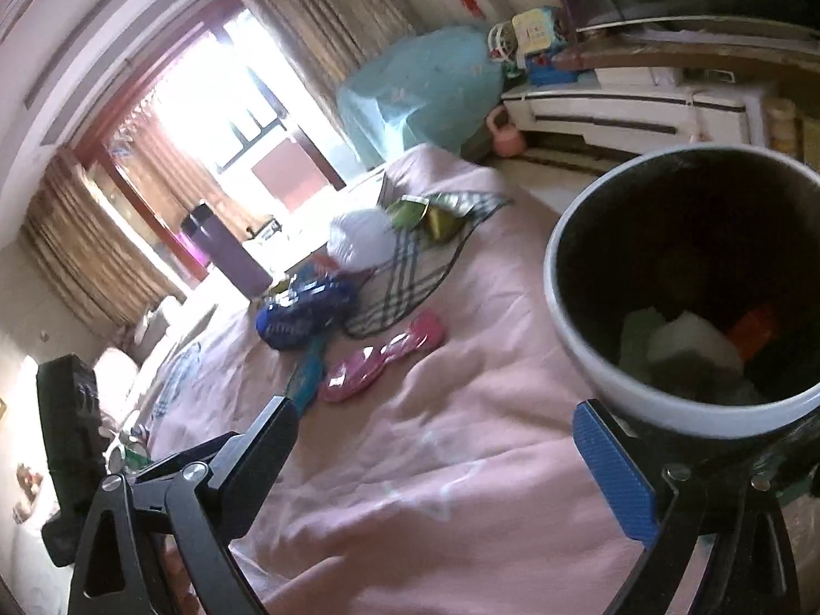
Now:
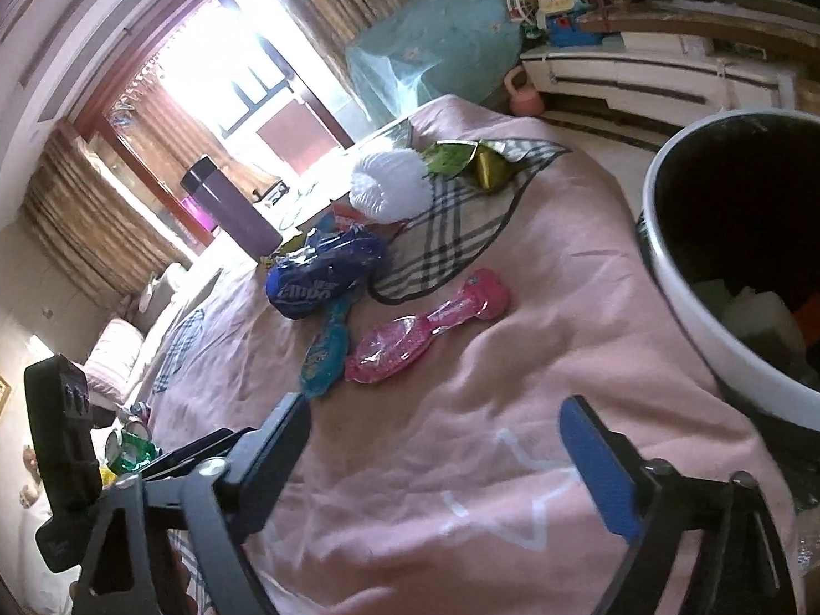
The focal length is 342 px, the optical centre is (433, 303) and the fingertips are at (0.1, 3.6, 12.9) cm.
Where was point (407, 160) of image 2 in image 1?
[372, 217]
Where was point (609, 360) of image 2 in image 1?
[510, 379]
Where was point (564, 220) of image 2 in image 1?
[491, 267]
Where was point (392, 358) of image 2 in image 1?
[353, 382]
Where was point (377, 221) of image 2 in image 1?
[347, 269]
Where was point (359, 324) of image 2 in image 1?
[331, 356]
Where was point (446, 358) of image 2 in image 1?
[393, 380]
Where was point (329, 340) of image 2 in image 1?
[307, 368]
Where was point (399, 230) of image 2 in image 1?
[368, 276]
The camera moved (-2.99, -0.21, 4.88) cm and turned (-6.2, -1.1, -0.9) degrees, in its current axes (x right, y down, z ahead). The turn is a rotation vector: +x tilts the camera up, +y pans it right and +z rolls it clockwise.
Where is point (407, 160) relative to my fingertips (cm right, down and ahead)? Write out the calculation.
In image 1: (372, 217)
Lens distortion: small
With the camera's turn undone = (372, 217) rotated by (6.2, 1.1, 0.9) degrees = (378, 176)
Shift in x = 378 - 407 = -29 px
Pixels from centre = 378 - 433 = -55 px
Depth = (focal length * move right - pixels from centre * move ahead) / shift = (342 * (-2.99) - (-55) * 4.88) / (-29) = (-1022.58 - (-268.4)) / (-29) = -754.18 / (-29) = 26.0 cm
Right of the camera ~ -2.1 cm
Down from the camera ~ -11.6 cm
From the fingertips = (right, down, depth) - fingertips = (-2.1, -11.6, 26.0) - (0.1, 3.6, 12.9) = (-2.2, -15.2, 13.1) cm
Would closing now pinch that exact spot? no
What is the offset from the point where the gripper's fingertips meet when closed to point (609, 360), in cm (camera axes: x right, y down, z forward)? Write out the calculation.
In image 1: (510, 379)
Lens distortion: too large to triangulate
Depth by eye ~ 12.3 cm
Right of the camera ~ 7.1 cm
Down from the camera ~ 2.3 cm
From the fingertips = (right, down, depth) - fingertips = (7.1, 2.3, 12.3) - (0.1, 3.6, 12.9) = (7.0, -1.3, -0.6) cm
Would closing now pinch that exact spot? no
